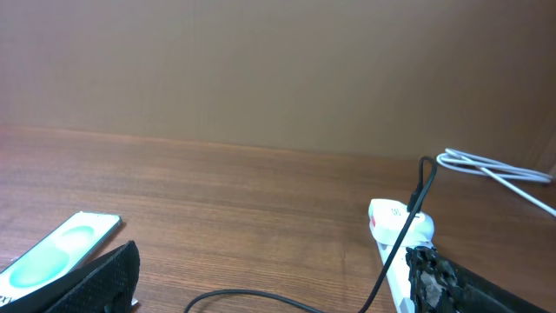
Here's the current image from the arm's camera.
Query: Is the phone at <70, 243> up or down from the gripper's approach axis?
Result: down
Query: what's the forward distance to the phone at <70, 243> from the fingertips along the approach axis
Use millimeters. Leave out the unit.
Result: 188
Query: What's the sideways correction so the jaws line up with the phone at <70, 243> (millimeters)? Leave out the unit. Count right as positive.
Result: -247
